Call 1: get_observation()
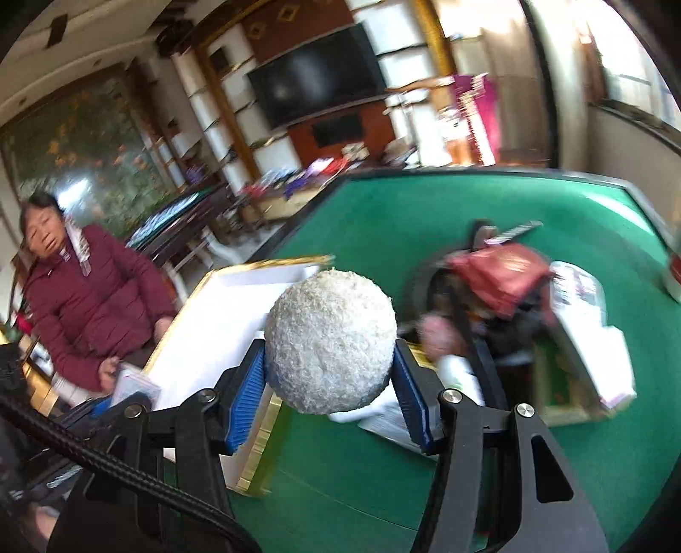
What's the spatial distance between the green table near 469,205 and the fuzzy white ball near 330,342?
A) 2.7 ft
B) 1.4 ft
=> B
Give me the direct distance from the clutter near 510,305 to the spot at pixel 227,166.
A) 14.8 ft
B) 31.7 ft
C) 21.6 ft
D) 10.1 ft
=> D
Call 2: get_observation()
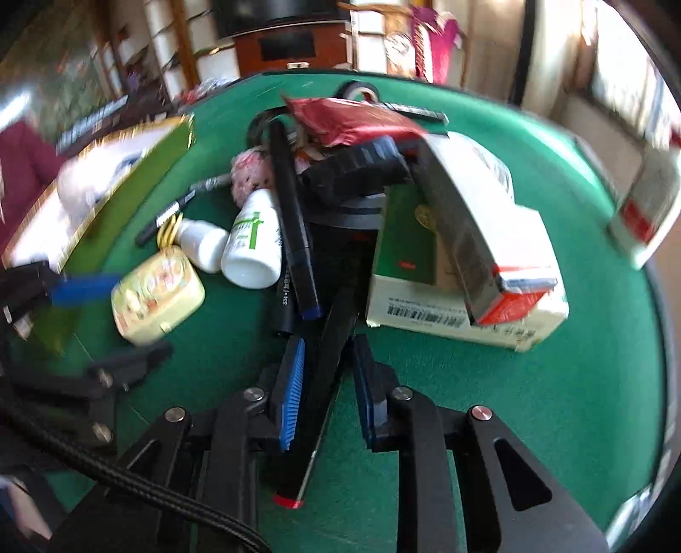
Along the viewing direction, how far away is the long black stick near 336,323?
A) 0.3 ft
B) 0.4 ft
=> B
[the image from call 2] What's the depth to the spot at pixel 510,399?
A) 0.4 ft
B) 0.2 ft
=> A
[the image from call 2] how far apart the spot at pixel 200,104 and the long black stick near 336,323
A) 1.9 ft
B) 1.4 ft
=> A
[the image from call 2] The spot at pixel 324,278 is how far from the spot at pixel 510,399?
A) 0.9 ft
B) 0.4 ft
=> B
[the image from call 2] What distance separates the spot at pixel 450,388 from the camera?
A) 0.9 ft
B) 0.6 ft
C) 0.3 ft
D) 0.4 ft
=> D
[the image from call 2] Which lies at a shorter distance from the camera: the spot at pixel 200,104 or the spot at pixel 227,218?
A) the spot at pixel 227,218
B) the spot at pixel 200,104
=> A
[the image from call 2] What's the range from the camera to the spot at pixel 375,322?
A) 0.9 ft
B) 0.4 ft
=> B
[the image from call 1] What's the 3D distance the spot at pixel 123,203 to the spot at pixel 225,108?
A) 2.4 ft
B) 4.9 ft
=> B
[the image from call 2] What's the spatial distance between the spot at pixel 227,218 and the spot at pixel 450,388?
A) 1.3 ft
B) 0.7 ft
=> B
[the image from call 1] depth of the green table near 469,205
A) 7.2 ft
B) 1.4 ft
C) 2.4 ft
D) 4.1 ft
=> B
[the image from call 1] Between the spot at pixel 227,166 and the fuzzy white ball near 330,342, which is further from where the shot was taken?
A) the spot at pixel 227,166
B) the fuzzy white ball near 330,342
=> A
